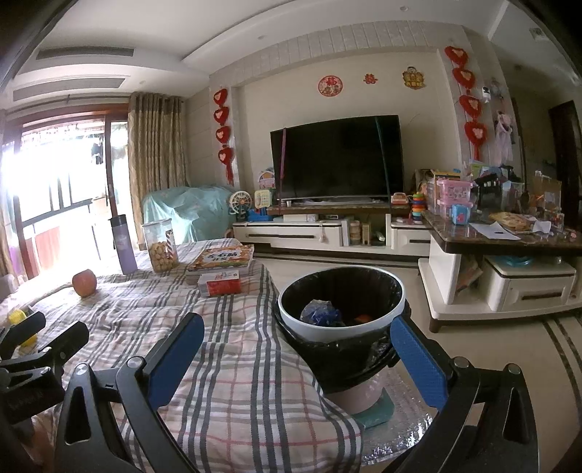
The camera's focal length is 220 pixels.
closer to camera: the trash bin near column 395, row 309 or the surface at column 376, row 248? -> The trash bin near column 395, row 309
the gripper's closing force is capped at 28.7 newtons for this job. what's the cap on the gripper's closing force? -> it's capped at 28.7 newtons.
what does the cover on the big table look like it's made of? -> it looks like plaid fabric.
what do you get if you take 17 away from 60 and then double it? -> you get 86.
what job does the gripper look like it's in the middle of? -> probably clearing trash into a bin
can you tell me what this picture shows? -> it's a living room seen from a gripper's camera, with a cloth-covered table, an open bin, a tv on the far wall and red heart decorations hanging beside it.
